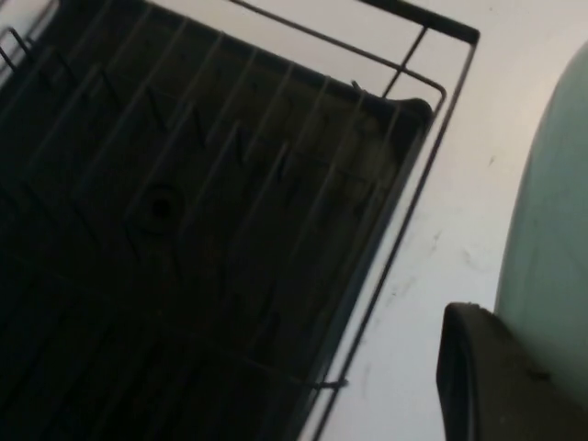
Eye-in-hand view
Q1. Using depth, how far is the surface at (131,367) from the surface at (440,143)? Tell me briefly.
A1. It's about 0.287 meters.

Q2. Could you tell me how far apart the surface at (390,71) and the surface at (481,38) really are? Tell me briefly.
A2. 0.088 meters

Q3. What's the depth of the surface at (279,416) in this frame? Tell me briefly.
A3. Around 0.367 meters.

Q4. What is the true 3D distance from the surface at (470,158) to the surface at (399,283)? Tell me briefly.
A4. Approximately 0.120 meters.

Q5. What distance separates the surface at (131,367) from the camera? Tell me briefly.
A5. Roughly 0.376 meters from the viewpoint.

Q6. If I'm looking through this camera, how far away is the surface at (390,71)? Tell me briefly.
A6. Maybe 0.474 meters.

